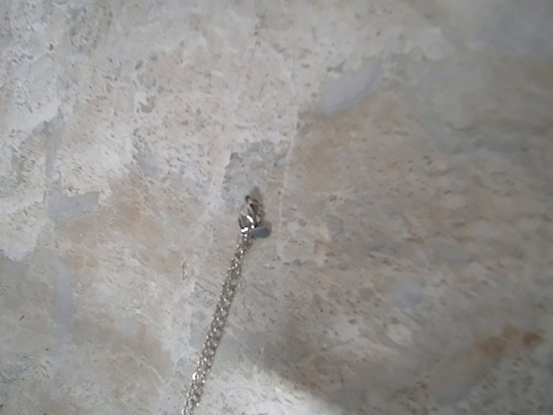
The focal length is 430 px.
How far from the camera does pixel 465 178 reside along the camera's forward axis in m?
0.10

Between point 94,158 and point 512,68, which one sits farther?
point 94,158

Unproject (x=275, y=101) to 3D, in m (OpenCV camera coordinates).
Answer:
(-0.001, -0.026, 0.120)

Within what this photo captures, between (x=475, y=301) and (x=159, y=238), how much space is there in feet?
0.29

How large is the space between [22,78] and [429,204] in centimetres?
14.7

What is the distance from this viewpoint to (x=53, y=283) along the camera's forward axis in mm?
152

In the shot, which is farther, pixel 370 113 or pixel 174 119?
pixel 174 119

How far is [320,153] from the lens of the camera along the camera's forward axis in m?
0.12

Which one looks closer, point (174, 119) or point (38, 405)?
point (174, 119)

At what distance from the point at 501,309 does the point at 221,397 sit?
3.08 inches

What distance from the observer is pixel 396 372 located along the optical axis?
0.11 meters

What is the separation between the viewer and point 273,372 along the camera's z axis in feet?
0.39

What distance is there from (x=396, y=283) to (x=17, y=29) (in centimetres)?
15.7

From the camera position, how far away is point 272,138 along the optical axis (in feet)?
0.39

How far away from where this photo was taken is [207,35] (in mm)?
128

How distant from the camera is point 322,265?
115 mm

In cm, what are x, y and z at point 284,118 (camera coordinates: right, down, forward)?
(0.2, -2.2, 11.9)
